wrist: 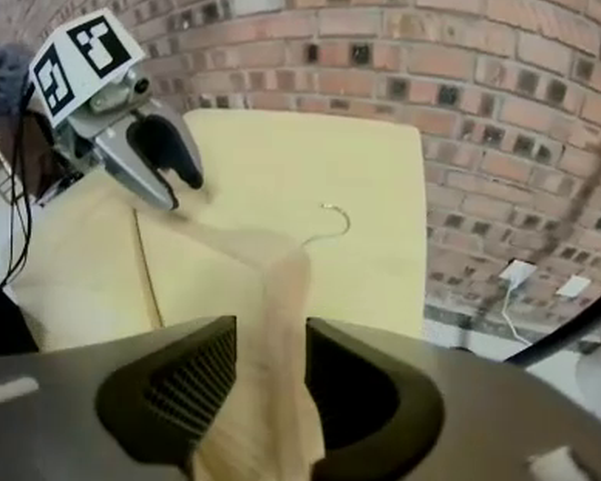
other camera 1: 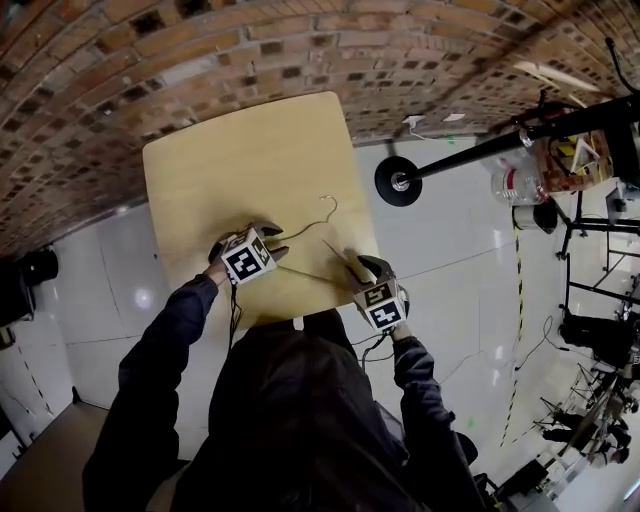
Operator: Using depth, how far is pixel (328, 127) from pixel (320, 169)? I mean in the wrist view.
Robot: 15.6 cm
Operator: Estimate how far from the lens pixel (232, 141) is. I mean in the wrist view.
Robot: 41.3 cm
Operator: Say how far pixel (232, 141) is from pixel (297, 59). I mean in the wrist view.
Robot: 22.7 cm
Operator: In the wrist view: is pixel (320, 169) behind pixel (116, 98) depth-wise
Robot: Yes
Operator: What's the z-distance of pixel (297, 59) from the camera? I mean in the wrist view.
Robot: 40.4 cm
